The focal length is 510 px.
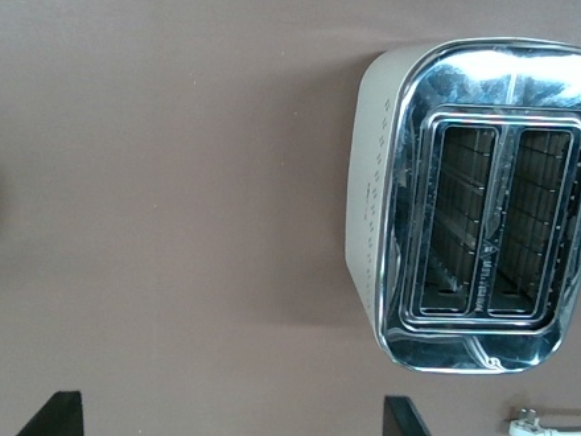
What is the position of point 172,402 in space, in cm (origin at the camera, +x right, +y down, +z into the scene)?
(-14.2, 22.0, 60.3)

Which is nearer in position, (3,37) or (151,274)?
(3,37)

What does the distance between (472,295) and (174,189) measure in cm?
30.6

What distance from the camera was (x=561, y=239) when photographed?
375 millimetres

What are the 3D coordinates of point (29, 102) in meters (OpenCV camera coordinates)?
(-0.259, -0.115, 0.496)

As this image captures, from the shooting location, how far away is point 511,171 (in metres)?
0.356

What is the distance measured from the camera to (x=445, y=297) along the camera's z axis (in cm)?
39.3

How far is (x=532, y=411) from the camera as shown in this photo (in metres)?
0.628

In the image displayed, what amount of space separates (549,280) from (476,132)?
12.4cm

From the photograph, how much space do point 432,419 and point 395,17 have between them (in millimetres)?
464

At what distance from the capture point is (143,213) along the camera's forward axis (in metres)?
0.534

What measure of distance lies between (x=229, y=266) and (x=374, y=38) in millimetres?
276

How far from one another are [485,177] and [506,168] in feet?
0.051

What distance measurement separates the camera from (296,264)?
1.836 ft

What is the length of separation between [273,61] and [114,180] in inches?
7.98

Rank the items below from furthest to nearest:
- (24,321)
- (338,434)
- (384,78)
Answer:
(338,434)
(24,321)
(384,78)

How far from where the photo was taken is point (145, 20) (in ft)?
1.577

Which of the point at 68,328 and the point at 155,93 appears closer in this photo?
the point at 155,93

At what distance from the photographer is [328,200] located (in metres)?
0.540

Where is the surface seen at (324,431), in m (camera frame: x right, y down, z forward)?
(0.041, 0.262, 0.626)

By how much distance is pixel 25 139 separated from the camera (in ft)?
1.660

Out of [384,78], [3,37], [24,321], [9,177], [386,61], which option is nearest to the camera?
[384,78]

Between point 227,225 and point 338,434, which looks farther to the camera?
point 338,434
